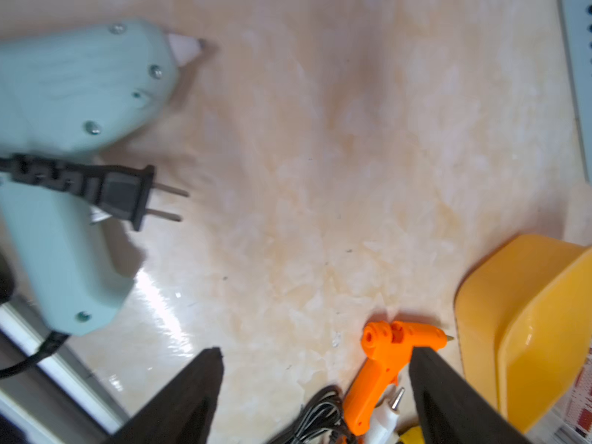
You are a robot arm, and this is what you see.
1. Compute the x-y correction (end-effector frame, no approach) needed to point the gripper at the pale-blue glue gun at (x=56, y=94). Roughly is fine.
Left by 4 inches, then up by 3 inches
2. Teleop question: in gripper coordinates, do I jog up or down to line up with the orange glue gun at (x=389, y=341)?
Down
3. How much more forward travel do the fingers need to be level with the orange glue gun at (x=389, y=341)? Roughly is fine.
About 4 inches
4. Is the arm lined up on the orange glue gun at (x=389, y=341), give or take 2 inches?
No
